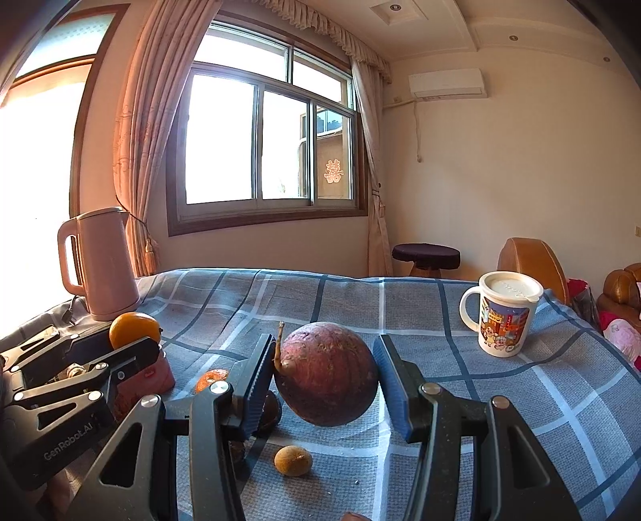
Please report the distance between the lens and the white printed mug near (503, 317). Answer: ~24.1 centimetres
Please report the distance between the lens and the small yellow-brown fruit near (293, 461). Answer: ~13.5 centimetres
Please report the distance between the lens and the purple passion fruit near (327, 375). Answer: ~8.9 centimetres
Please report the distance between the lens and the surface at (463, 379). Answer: ~23.2 centimetres
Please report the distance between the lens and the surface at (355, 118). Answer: ~202.3 centimetres
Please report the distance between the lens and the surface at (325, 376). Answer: ~8.9 centimetres
